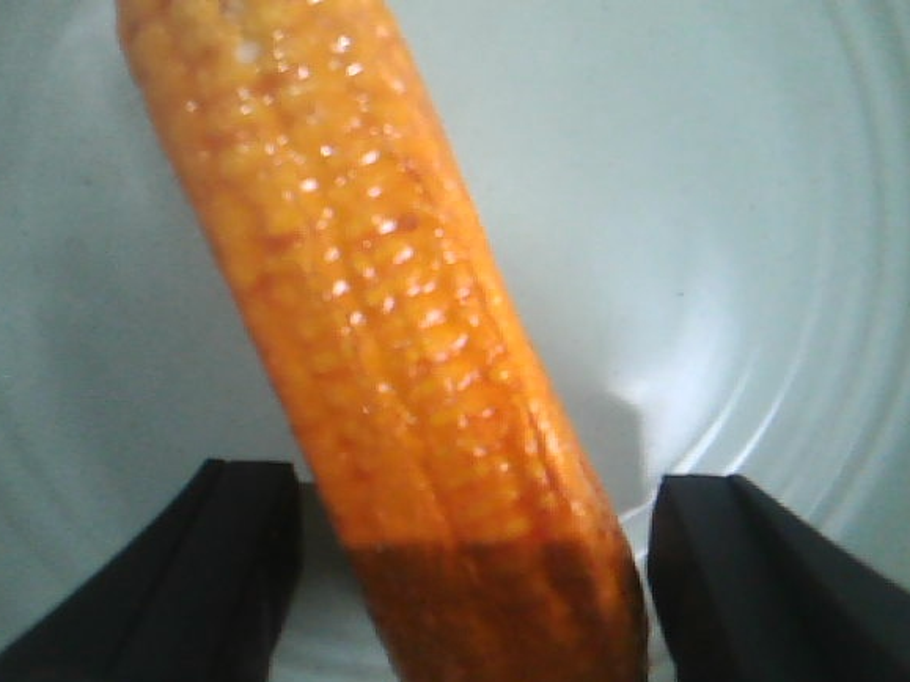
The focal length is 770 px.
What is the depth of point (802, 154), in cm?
13.8
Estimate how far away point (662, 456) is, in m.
0.141
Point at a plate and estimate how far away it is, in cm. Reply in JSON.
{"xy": [731, 197], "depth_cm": 13.8}
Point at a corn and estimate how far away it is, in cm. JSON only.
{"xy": [299, 126], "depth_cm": 9.5}
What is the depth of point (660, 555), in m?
0.110
